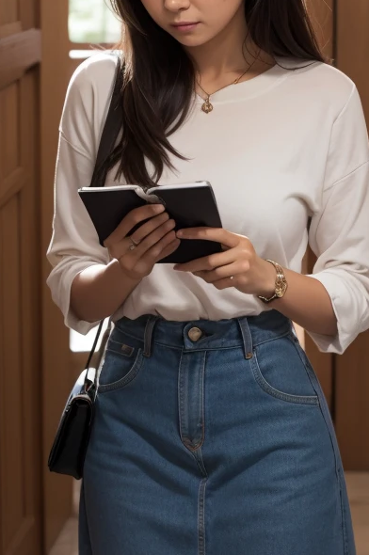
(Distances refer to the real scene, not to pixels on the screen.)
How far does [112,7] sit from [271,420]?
2.36ft

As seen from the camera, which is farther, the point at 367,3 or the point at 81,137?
the point at 367,3

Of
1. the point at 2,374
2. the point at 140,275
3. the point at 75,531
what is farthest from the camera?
the point at 75,531

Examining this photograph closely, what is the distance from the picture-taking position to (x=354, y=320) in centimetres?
180

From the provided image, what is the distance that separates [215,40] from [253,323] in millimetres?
474

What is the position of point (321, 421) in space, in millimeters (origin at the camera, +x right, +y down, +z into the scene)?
(215, 227, 1827)

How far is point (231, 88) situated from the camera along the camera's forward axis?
6.12ft

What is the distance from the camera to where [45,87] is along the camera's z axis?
11.0 ft

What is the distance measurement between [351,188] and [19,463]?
169 centimetres

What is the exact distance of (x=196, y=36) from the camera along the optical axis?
1.77 meters

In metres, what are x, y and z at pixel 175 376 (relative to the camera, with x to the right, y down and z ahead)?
(-0.01, 0.15, 1.77)

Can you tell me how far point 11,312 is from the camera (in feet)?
10.1

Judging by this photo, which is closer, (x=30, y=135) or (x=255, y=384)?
(x=255, y=384)

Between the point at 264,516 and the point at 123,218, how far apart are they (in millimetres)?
503

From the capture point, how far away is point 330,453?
1.83 meters

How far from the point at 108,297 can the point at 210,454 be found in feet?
0.94

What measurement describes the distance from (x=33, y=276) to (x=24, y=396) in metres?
0.35

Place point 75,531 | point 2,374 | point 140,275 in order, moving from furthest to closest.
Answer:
point 75,531 → point 2,374 → point 140,275

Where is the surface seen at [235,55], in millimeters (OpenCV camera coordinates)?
(85, -370, 1909)

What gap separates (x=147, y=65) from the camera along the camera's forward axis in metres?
1.87

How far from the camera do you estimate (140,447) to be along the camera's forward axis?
1786mm

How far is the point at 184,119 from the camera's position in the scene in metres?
1.84
